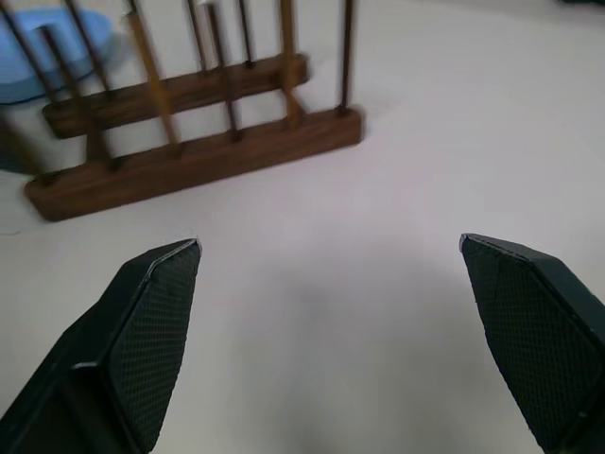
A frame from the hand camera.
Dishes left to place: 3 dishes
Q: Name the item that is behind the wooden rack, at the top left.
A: a light blue rounded object
Q: So how far away from us is the spot at pixel column 130, row 173 in this picture in inches? Roughly is fine.
A: 9 inches
Q: The spot at pixel column 214, row 148 or the spot at pixel column 377, row 370, farther from camera?
A: the spot at pixel column 214, row 148
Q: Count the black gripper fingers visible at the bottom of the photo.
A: There are two black gripper fingers.
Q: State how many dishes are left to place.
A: There are 3 dishes left to place.
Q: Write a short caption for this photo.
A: Wooden rack on a white table
Q: As seen in the photo, which lies farther from the camera: the rack at column 189, row 161 or the spot at pixel column 169, row 311?
A: the rack at column 189, row 161
